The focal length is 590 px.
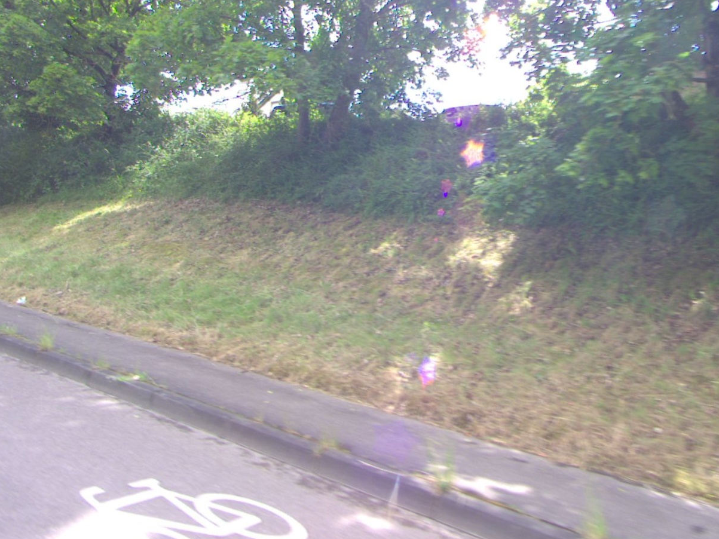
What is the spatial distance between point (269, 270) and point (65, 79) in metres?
9.95

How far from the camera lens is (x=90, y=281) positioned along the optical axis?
10971mm

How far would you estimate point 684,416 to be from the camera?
492 centimetres

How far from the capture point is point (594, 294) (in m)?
7.70

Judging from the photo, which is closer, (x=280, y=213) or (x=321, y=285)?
(x=321, y=285)

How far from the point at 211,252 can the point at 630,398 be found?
8433 mm

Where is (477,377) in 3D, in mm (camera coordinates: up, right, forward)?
(-1090, 1241, 6042)

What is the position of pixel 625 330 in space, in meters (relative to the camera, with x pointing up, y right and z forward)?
(-0.71, 3.21, 6.81)

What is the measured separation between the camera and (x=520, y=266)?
880 cm

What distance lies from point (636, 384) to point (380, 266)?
490 centimetres

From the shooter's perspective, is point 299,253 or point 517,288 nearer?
point 517,288

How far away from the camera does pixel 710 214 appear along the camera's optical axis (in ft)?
27.9

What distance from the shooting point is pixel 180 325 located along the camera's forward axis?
853 centimetres

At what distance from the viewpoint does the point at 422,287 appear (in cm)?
871

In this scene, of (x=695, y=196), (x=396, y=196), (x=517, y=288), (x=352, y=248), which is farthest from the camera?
(x=396, y=196)

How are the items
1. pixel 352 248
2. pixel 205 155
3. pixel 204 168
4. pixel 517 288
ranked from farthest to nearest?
pixel 205 155, pixel 204 168, pixel 352 248, pixel 517 288

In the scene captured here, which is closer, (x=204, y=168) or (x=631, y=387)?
(x=631, y=387)

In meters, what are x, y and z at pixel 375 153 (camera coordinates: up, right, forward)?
(2.46, 0.38, 13.11)

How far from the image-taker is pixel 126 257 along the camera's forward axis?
12.1 meters

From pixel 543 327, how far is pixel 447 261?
8.24 feet

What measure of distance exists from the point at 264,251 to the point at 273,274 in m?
1.31

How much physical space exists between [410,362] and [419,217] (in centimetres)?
516

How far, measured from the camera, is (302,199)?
13759mm
